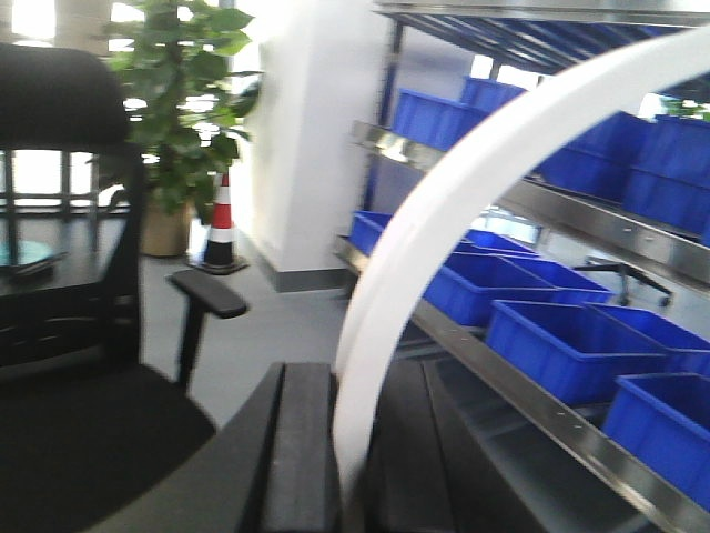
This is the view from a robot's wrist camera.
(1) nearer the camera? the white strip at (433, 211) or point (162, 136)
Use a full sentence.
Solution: Between the white strip at (433, 211) and point (162, 136), the lens is nearest to the white strip at (433, 211).
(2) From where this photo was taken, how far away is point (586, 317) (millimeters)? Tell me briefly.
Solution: The distance between the lens and point (586, 317) is 1508 millimeters.
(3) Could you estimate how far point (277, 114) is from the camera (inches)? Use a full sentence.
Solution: From the viewpoint of this photo, point (277, 114) is 98.1 inches away.
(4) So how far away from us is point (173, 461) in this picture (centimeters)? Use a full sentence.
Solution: From where the picture was taken, point (173, 461) is about 100.9 centimeters away.
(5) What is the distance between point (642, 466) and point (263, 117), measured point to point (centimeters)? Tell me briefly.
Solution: Straight-line distance, point (642, 466) to point (263, 117): 211.5 centimeters.
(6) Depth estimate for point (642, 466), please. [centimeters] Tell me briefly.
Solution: From the lens, point (642, 466) is about 105.7 centimeters away.
